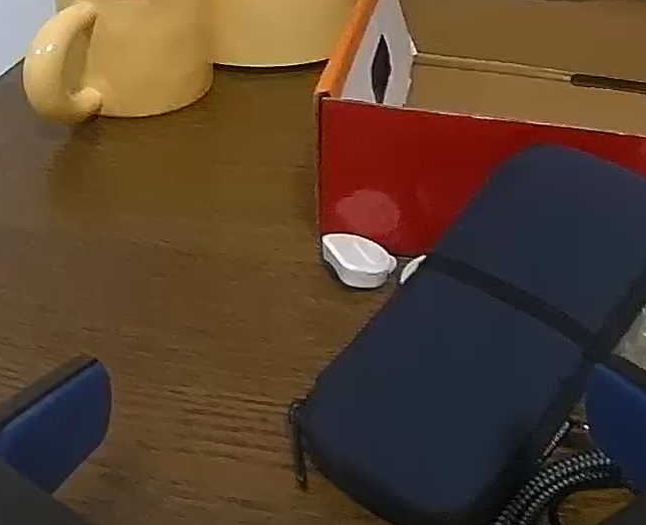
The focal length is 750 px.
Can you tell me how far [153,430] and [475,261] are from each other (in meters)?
0.118

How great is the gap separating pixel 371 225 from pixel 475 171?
5.1cm

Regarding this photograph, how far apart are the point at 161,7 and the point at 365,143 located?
17.8cm

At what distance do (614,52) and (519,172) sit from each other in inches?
10.53

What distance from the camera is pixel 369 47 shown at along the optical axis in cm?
36.3

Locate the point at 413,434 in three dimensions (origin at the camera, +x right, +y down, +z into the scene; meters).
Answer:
(0.025, 0.049, 0.208)

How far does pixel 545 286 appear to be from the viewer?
0.221 meters

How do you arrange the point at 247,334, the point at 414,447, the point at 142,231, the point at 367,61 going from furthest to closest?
the point at 367,61 > the point at 142,231 > the point at 247,334 > the point at 414,447

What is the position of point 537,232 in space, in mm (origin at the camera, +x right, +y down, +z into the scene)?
(69, -9, 234)

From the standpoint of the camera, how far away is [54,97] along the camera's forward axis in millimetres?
373

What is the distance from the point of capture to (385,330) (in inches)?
9.01

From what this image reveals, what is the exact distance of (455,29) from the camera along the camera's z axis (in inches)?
18.72

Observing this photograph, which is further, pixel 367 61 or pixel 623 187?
pixel 367 61

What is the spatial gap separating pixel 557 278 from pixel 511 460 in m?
0.059

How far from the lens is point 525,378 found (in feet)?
0.685

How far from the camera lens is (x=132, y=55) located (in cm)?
40.2

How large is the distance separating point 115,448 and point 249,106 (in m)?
0.257

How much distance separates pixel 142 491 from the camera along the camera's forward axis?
0.220 m

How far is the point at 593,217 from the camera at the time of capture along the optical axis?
233 mm

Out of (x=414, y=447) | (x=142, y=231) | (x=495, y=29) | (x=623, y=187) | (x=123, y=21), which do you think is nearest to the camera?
(x=414, y=447)

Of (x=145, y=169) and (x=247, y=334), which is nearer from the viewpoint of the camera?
(x=247, y=334)

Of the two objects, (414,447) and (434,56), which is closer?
(414,447)

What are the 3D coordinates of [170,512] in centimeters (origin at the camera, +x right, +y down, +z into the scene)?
(-4.6, 7.6, 21.5)
